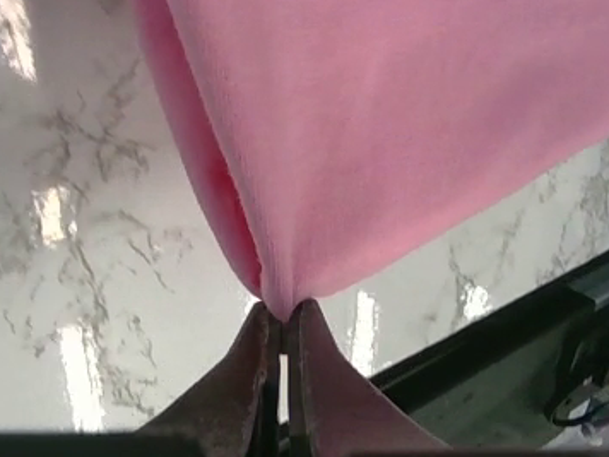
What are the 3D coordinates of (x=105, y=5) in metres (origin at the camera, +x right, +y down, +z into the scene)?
(-0.045, -0.050, 0.150)

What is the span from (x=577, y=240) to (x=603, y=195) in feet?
0.087

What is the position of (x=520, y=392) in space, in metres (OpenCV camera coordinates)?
(0.126, 0.096, 0.392)

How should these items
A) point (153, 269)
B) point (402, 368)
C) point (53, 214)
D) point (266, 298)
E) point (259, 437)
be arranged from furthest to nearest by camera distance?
point (402, 368) → point (153, 269) → point (53, 214) → point (266, 298) → point (259, 437)

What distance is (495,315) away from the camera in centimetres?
34.6

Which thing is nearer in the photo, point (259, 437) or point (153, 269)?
point (259, 437)

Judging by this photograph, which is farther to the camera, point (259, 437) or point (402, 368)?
point (402, 368)

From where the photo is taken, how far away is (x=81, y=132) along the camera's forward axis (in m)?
0.160

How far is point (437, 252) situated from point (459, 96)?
0.305 ft

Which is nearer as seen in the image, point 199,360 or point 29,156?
point 29,156

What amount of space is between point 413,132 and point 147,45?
76 mm

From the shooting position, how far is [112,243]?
0.179 meters

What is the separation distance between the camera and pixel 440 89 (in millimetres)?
194

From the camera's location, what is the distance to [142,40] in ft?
0.503

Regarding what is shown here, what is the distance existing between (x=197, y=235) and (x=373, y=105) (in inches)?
2.48

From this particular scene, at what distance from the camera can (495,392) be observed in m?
0.370

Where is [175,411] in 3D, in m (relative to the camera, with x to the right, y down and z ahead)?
(-0.017, 0.024, 0.088)

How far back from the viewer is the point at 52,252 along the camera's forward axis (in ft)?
0.554

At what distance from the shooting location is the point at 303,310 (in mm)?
140

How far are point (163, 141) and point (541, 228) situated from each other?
216 millimetres

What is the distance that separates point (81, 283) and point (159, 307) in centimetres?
2.8

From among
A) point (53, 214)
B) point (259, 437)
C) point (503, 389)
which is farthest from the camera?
point (503, 389)

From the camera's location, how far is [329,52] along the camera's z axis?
0.170 meters
